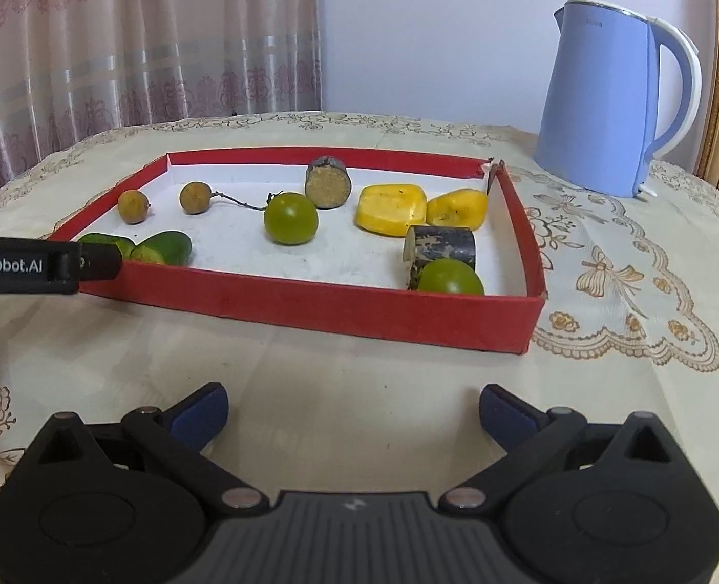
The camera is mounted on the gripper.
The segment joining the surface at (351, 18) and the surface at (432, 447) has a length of 136 centimeters.
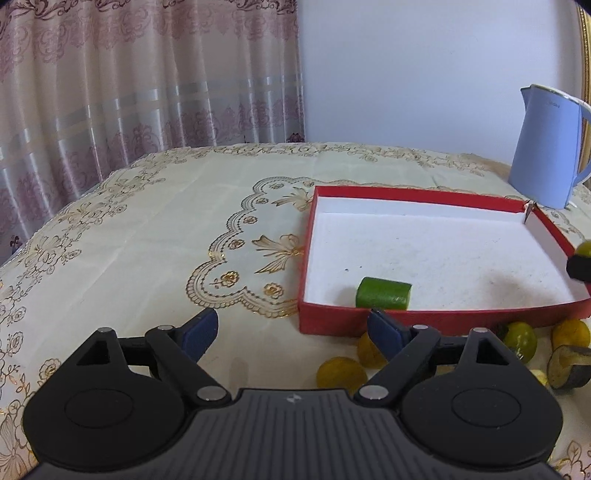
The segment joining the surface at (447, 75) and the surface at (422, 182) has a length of 84 centimeters.
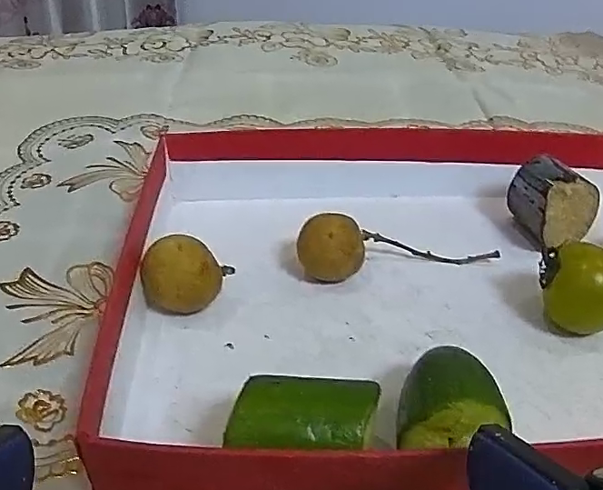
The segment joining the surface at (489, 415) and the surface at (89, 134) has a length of 31 centimeters.
